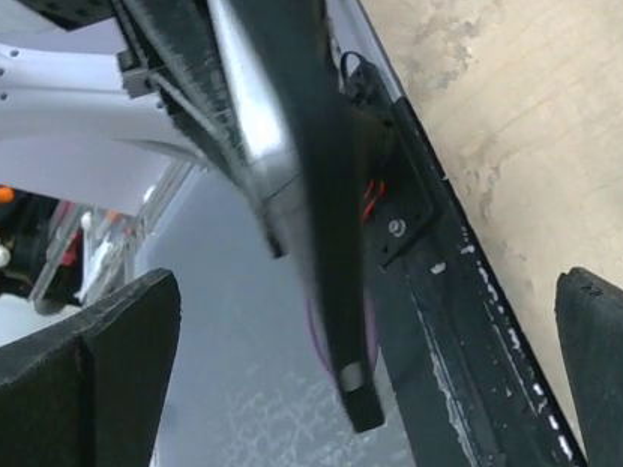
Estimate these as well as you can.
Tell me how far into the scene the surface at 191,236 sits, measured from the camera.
About 86.0 cm.
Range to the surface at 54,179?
About 105.8 cm.
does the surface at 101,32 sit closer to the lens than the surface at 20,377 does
No.
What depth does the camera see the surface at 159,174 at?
About 108.5 cm.
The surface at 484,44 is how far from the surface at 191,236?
About 49.7 cm.
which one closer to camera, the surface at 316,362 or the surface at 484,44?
The surface at 484,44.
